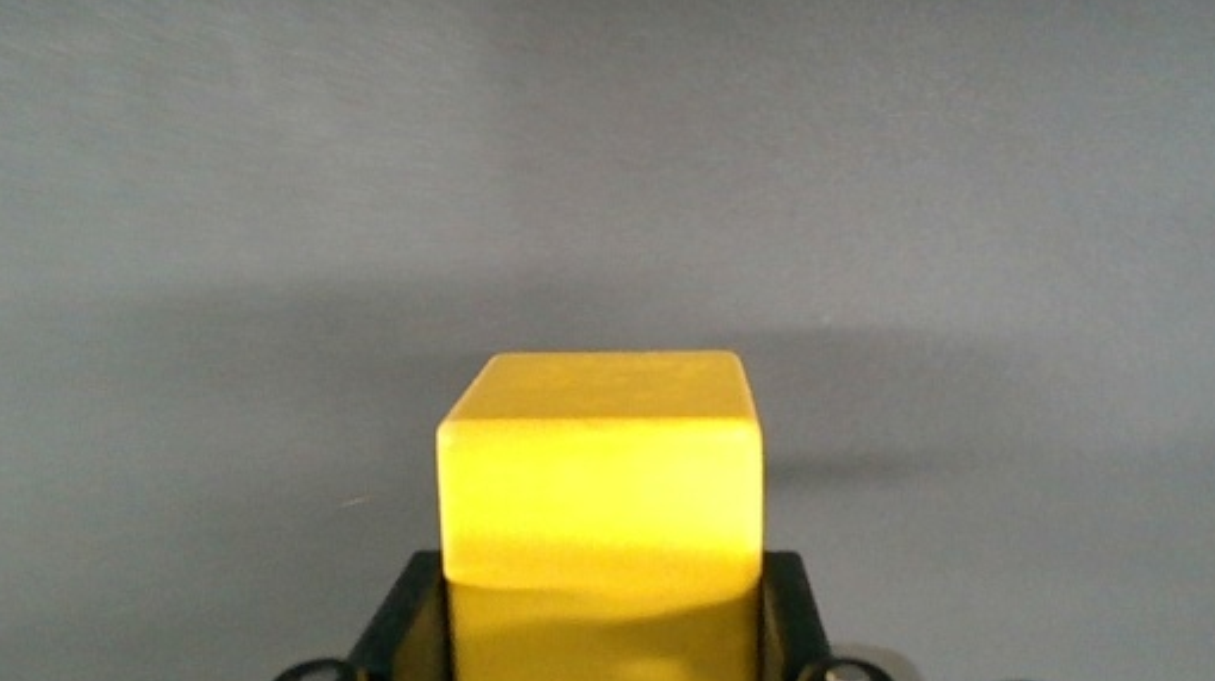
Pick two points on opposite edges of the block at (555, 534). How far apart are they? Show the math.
Actual size ≈ 4.9 cm
Endpoints: (441, 534), (763, 534)
Apparent size = 763 - 441 = 322 px
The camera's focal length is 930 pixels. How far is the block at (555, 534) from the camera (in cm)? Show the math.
Depth = focal length * actual size / apparent size = 930 * 4.9 / 322 = 14.2 cm
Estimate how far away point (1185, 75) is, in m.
0.240
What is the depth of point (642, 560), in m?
0.138
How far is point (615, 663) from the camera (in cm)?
14.0
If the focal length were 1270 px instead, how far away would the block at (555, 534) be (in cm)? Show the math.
Depth = focal length * actual size / apparent size = 1270 * 4.9 / 322 = 19.3 cm
